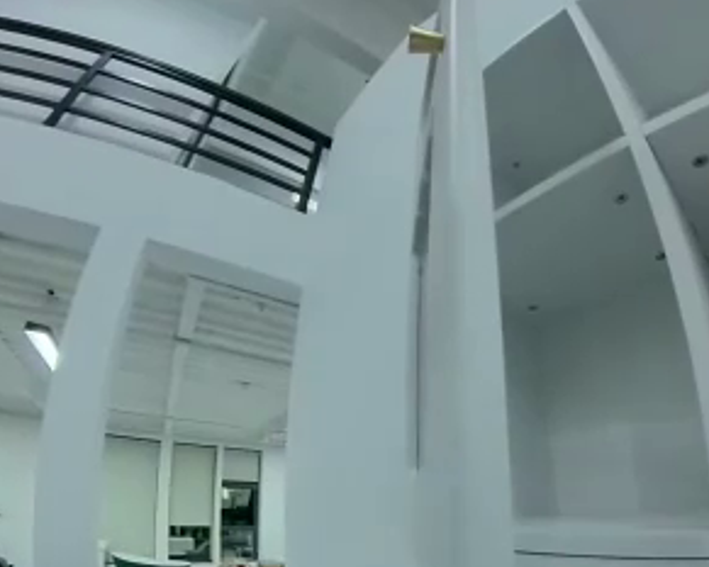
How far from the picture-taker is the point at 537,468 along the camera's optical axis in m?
0.407

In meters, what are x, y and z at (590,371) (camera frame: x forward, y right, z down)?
(0.423, 0.316, 0.106)

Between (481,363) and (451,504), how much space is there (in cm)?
4.3

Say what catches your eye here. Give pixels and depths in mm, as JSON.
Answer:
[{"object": "cabinet door", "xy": [447, 276], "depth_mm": 124}]

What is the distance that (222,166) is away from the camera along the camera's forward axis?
2418mm

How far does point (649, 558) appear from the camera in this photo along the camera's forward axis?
12.6 centimetres

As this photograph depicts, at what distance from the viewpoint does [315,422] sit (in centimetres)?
134.2

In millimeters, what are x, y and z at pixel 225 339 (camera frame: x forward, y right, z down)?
(2838, -961, 378)

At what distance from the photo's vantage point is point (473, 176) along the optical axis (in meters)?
0.138

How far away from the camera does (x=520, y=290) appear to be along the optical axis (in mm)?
475

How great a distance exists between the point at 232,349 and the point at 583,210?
2.940m

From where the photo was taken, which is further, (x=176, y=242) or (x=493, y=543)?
(x=176, y=242)

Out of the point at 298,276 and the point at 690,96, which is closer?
the point at 690,96

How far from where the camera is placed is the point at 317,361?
1.505 m

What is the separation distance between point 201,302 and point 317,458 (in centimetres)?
154.6

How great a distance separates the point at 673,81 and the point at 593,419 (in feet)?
1.799

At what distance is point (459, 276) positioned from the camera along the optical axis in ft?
0.389
